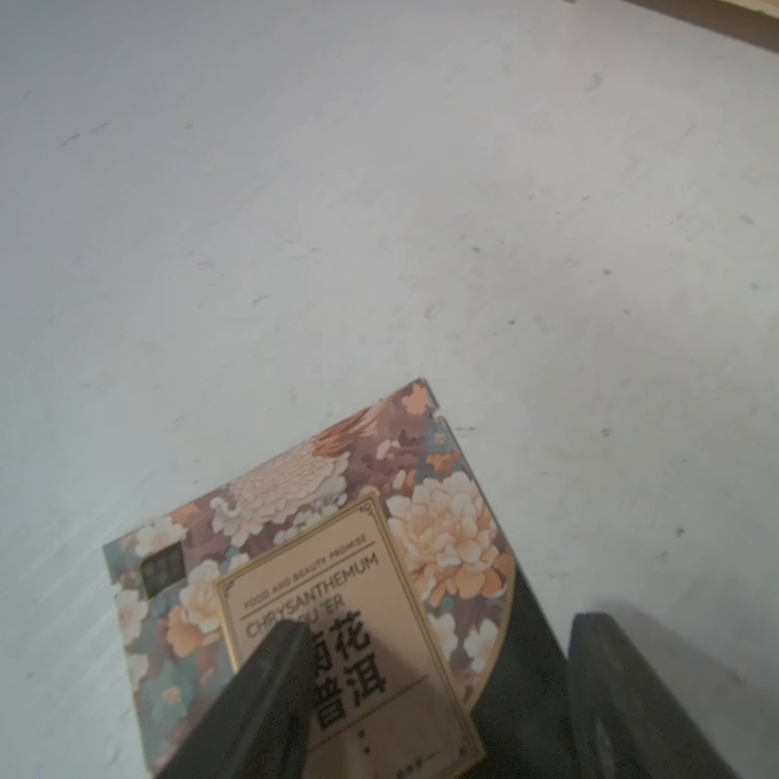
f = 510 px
- Euclidean distance to the black floral tea bag @ 327,537 from fingertips: 0.026 m
